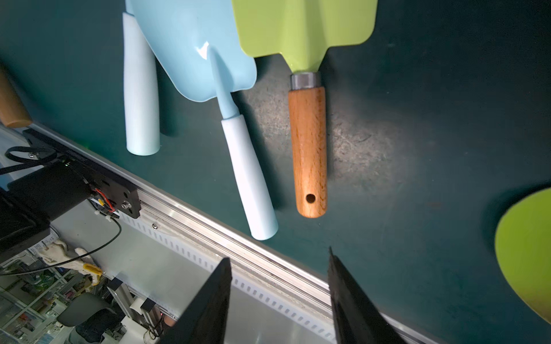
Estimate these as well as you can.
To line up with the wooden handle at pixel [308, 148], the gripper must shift right.
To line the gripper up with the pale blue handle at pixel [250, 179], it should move 2.5 centimeters to the left and 0.9 centimeters up.
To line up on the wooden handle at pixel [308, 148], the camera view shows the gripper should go up.
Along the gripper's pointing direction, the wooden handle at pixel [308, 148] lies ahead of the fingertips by 4.8 centimeters.
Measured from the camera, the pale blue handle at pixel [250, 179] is 15.3 centimeters away.
